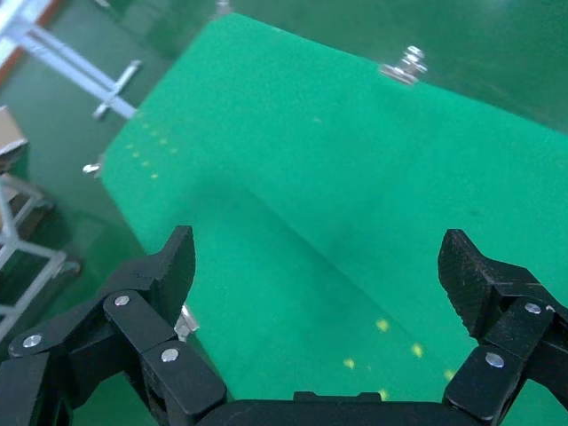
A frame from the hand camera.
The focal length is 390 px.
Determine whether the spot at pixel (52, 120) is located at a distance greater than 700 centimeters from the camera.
No.
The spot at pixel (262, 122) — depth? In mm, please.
878 millimeters.
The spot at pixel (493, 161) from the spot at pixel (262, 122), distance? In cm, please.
49.9 centimeters.
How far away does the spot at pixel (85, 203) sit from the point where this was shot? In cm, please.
298.4 centimeters.
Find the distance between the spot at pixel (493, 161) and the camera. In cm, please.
54.8 centimeters.
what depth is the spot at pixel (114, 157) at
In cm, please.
122.7 centimeters.
